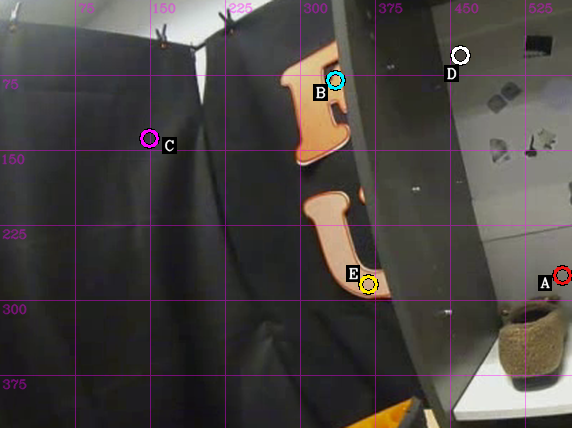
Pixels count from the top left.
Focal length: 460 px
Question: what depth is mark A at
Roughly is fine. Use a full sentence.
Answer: In this image, the depth of mark A is roughly 57 centimeters.

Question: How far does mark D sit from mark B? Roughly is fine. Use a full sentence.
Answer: As the crow flies, mark B to mark D is 49 centimeters.

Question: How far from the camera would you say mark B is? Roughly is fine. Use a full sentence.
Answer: Judging by eye, mark B is 110 centimeters from the camera.

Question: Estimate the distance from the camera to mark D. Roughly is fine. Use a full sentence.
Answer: The range from the camera to mark D is 64 centimeters.

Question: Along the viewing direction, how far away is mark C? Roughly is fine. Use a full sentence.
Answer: Judging by eye, mark C is 132 centimeters from the camera.

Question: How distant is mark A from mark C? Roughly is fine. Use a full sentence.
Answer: Measured point to point, mark C and mark A are 115 centimeters apart.

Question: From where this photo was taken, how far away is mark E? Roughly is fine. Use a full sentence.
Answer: Seen from the camera, mark E lies at a depth of 103 centimeters.

